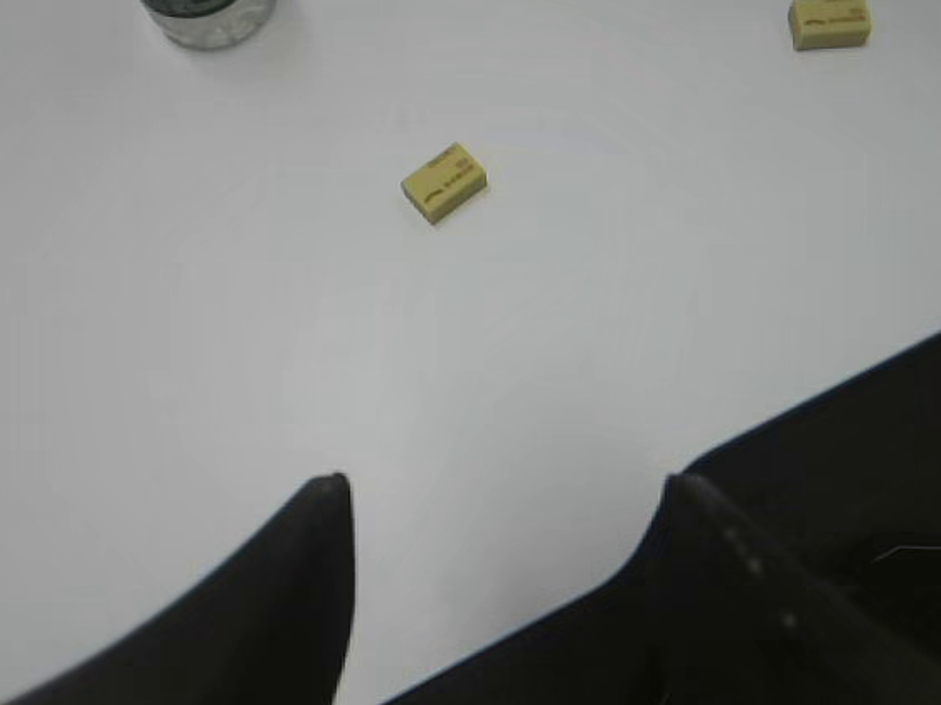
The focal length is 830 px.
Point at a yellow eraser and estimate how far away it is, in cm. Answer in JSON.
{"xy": [455, 175], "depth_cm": 35.7}
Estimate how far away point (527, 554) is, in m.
0.31
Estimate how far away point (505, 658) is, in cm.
29.7
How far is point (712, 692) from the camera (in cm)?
9.4
